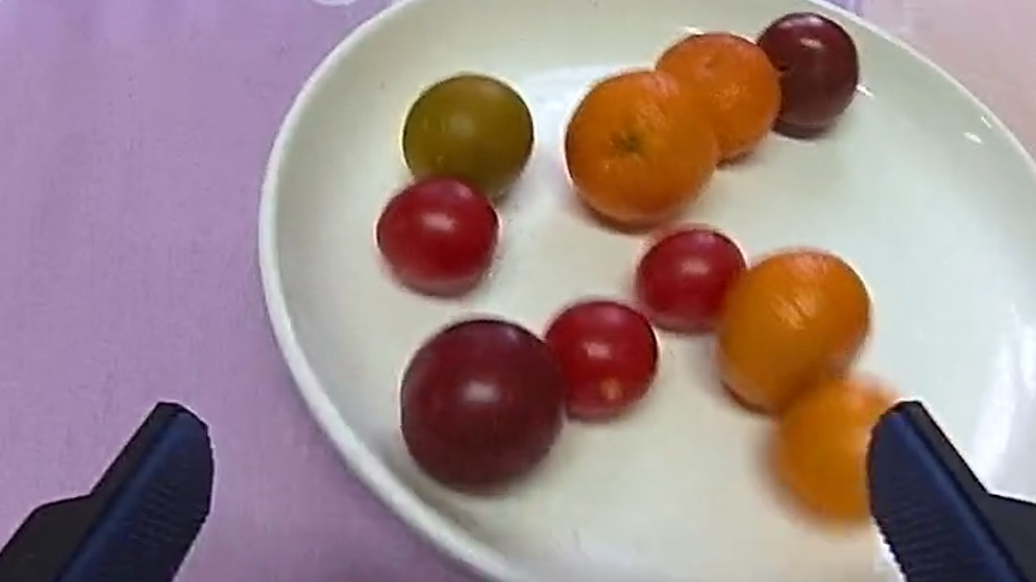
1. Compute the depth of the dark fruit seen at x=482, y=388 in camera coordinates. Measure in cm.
18.2 cm
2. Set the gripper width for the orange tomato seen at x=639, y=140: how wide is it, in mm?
43 mm
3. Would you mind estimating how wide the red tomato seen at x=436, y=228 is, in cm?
3.2 cm
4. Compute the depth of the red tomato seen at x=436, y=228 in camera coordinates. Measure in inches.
9.0 in
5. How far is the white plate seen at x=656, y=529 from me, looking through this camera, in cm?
20.2 cm
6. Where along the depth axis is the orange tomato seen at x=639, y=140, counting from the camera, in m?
0.246 m
